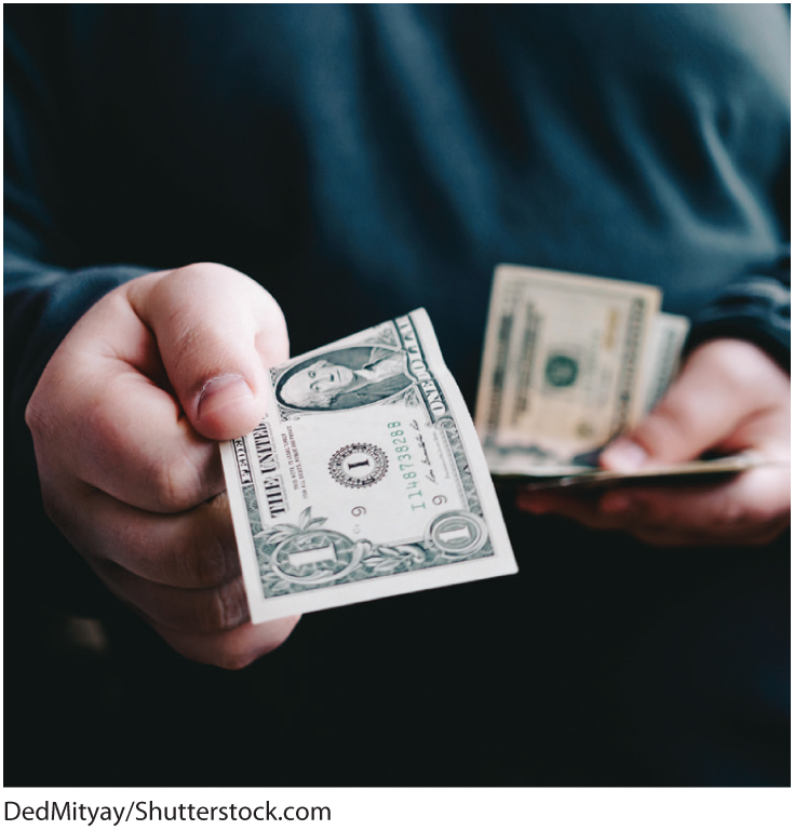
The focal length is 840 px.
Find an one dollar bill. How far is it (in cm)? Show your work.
Pixel: (362, 478)
Opposite edges: (282, 616), (433, 333)
Apparent size = sqrt((433 - 282)^2 + (616 - 333)^2) = 321 px
Actual size ≈ 8.3 cm
Depth = focal length * actual size / apparent size = 840 * 8.3 / 321 = 21.7 cm
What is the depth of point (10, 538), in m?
0.276
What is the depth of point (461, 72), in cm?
32.0
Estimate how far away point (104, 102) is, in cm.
30.4
